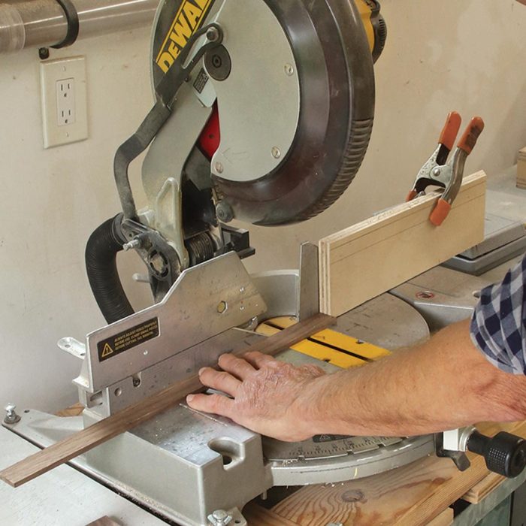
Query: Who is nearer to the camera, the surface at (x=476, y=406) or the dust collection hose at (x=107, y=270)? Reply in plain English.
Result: The surface at (x=476, y=406) is the nearer one.
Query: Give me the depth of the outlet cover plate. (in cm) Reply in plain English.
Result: Estimated at 195 centimeters.
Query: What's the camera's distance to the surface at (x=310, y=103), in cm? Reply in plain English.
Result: The depth is 156 centimeters.
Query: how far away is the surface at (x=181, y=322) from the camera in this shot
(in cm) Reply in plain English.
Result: Looks like 172 centimeters.
